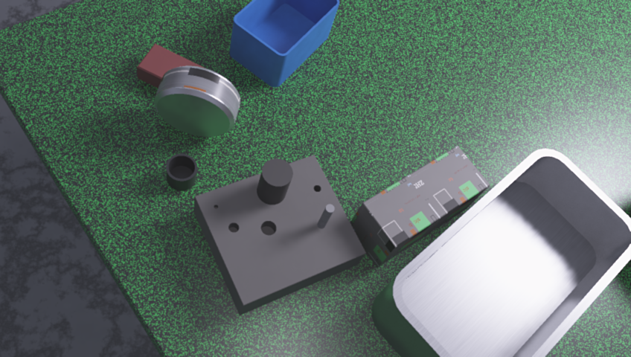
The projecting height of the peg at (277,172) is 43 mm.
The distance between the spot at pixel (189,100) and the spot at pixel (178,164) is 76 mm.
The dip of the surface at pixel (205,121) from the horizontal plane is 90 deg.
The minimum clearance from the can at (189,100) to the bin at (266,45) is 64 mm.
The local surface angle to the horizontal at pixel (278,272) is 0 deg.
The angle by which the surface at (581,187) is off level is 90 deg.
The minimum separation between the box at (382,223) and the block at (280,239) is 10 mm.
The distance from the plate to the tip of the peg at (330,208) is 41 mm.
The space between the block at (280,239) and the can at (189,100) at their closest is 60 mm.
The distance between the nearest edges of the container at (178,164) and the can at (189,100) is 36 mm.
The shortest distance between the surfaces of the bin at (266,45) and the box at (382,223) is 185 mm.
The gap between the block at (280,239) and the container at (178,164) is 24 mm.
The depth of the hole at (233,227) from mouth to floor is 12 mm.
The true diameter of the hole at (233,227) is 10 mm.
